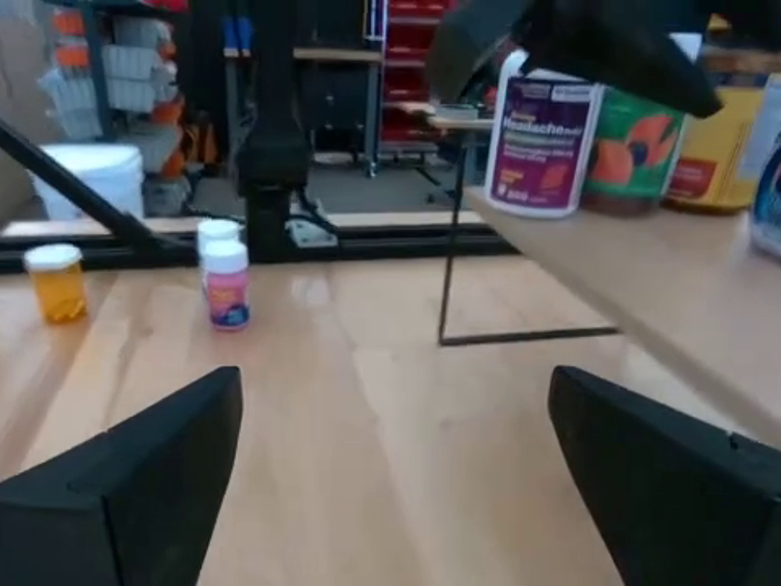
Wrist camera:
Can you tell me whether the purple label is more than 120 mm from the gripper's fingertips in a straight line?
Yep.
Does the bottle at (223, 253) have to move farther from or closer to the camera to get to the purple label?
Closer.
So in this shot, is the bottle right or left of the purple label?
Left.
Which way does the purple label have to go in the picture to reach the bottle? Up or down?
Down.
